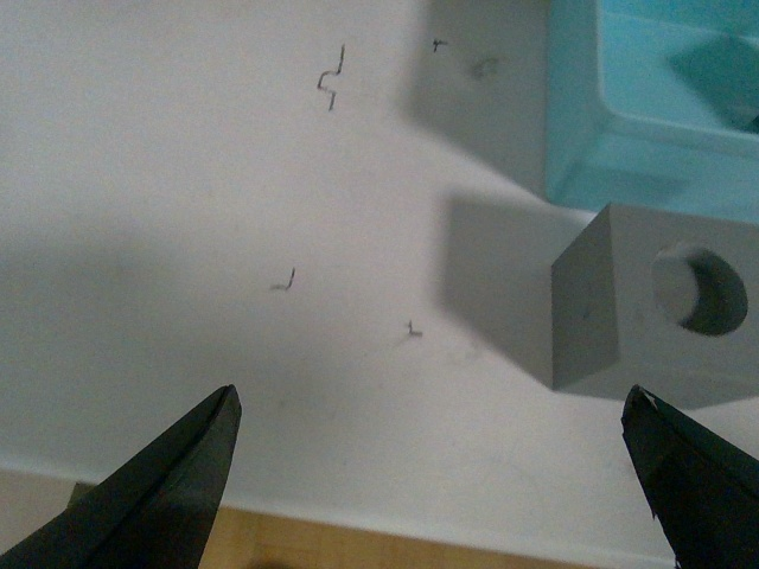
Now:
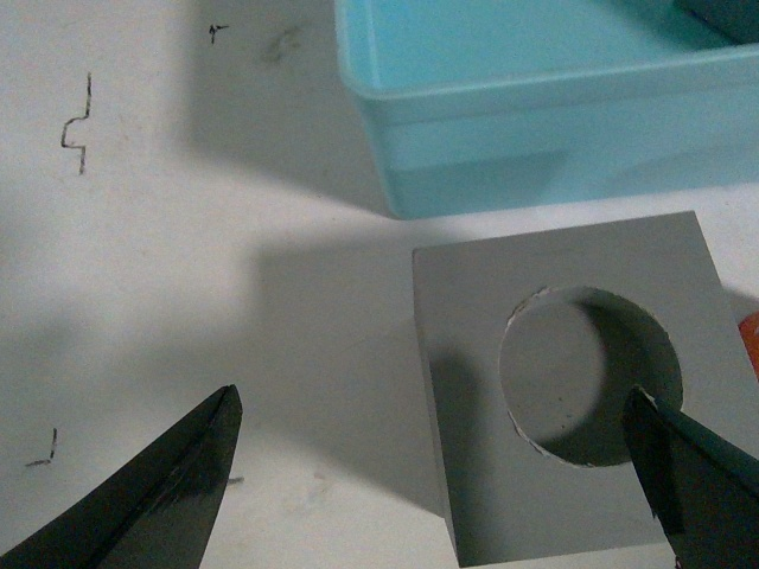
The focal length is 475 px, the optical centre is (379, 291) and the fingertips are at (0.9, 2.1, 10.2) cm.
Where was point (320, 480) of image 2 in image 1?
[474, 348]
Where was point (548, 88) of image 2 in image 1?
[704, 136]
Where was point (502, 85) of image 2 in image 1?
[681, 127]
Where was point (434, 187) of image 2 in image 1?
[598, 182]
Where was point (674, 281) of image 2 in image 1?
[750, 257]
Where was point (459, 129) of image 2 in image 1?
[642, 148]
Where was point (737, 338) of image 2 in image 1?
out of view
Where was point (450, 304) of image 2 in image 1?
[626, 237]
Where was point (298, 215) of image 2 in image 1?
[481, 181]
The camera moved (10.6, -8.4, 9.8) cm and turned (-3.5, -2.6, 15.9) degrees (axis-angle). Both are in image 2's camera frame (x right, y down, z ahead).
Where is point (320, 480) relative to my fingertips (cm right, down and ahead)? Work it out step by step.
Match in image 1: (474, 348)
Lens distortion: small
With the camera's turn undone = (474, 348) rotated by (3.5, 2.6, -15.9) degrees = (504, 288)
Shift in y = 288 - 480 = -192 px
Pixels from centre = 288 - 291 = -3 px
Depth = (focal length * move down - pixels from centre * move ahead) / shift = (475 * (-8.4) - (-3) * 9.8) / (-192) = (-3990 - (-29.4)) / (-192) = -3960.6 / (-192) = 20.6 cm
Right of the camera = (x - centre x) * depth / focal length = (320 - 379) * 20.6 / 475 = -2.6 cm
Down from the camera = (y - centre y) * depth / focal length = (480 - 291) * 20.6 / 475 = 8.2 cm
Offset = (right, down, depth) - fingertips = (-2.6, 8.2, 20.6) - (0.9, 2.1, 10.2) = (-3.5, 6.1, 10.4) cm
Is that point where the fingertips would close? no
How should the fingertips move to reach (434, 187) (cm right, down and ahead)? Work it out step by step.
Match in image 1: (598, 182)
Lens distortion: small
With the camera's turn undone = (598, 182) rotated by (3.5, 2.6, -15.9) degrees = (585, 87)
Shift in x = 585 - 434 = 151 px
Pixels from centre = 585 - 379 = 206 px
Depth = (focal length * move right - pixels from centre * move ahead) / shift = (475 * 10.6 - 206 * 9.8) / 151 = (5035 - 2018.8) / 151 = 3016.2 / 151 = 20.0 cm
Right of the camera = (x - centre x) * depth / focal length = (434 - 379) * 20.0 / 475 = 2.3 cm
Down from the camera = (y - centre y) * depth / focal length = (187 - 291) * 20.0 / 475 = -4.4 cm
Offset = (right, down, depth) - fingertips = (2.3, -4.4, 20.0) - (0.9, 2.1, 10.2) = (1.4, -6.5, 9.8) cm
Is that point where the fingertips would close? no
